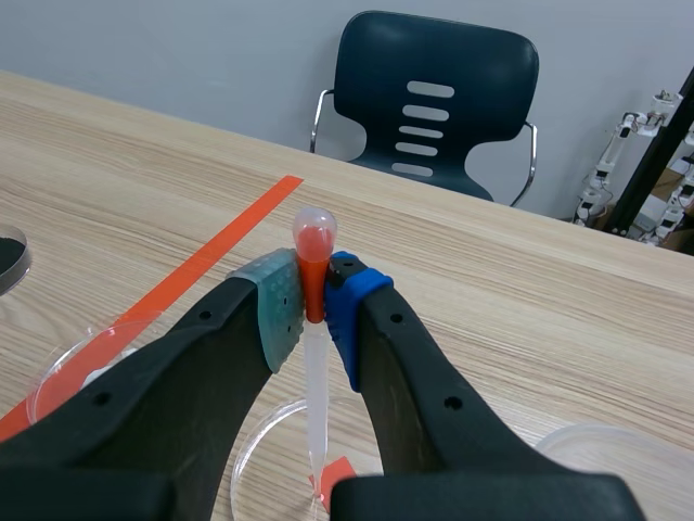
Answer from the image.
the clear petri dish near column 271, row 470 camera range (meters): 0.201
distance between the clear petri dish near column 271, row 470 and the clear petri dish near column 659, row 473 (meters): 0.208
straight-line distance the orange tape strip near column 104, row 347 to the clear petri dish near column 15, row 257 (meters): 0.110
